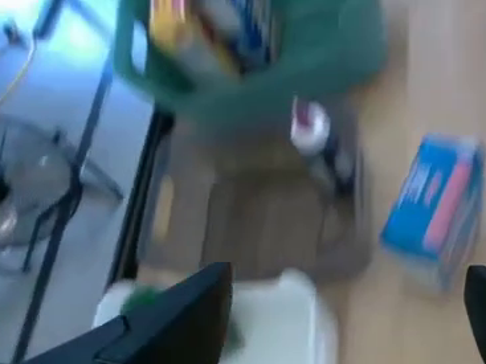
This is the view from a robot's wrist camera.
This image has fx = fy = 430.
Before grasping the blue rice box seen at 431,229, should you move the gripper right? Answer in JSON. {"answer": true}
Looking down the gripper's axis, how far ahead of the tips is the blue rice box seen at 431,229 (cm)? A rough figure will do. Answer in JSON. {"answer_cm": 13}
